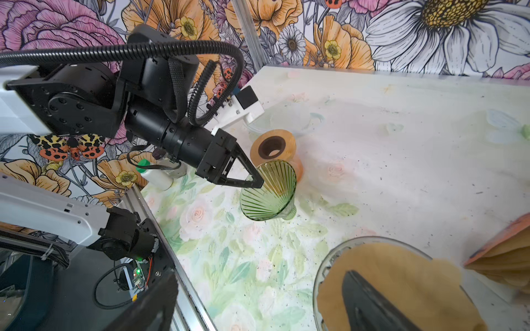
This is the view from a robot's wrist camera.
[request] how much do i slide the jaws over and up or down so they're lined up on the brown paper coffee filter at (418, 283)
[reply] 0.127 meters to the right / 0.049 meters down
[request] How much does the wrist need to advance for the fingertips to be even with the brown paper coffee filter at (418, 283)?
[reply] around 0.031 meters
